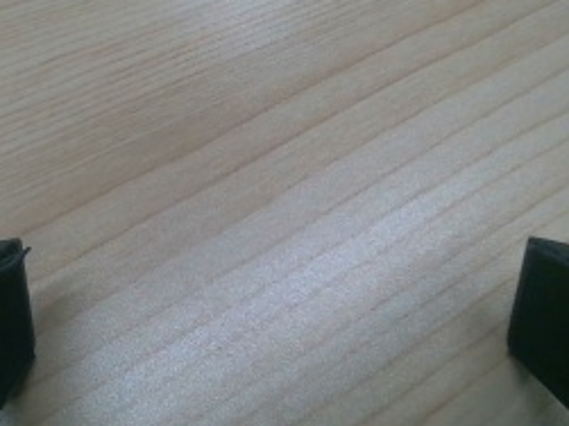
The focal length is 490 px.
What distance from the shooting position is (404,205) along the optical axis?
115mm

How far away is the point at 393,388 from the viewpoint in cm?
9.5

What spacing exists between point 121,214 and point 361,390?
0.202ft

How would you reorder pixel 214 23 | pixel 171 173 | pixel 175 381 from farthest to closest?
pixel 214 23, pixel 171 173, pixel 175 381

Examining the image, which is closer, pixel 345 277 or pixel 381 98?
pixel 345 277

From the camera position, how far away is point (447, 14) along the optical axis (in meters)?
0.15

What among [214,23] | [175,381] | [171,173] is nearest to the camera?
[175,381]

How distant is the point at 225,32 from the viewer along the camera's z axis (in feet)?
0.44

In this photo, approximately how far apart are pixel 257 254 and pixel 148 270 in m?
0.02

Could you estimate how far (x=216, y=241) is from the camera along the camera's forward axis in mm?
105

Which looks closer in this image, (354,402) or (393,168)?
(354,402)

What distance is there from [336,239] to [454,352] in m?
0.03

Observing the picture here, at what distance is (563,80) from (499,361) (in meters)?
0.08

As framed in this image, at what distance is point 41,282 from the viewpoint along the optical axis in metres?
0.10

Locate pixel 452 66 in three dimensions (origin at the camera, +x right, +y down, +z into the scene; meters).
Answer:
(0.043, -0.038, 0.136)

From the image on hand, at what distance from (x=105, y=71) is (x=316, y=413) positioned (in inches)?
3.79

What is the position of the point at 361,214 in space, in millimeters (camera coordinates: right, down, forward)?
(17, 0, 112)

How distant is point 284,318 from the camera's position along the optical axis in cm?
9.9

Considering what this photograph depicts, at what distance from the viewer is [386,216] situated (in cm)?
11.3

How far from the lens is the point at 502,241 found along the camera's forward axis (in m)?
0.11

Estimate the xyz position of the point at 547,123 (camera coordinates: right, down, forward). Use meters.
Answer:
(0.064, -0.022, 0.130)

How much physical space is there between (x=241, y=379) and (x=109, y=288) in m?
0.03
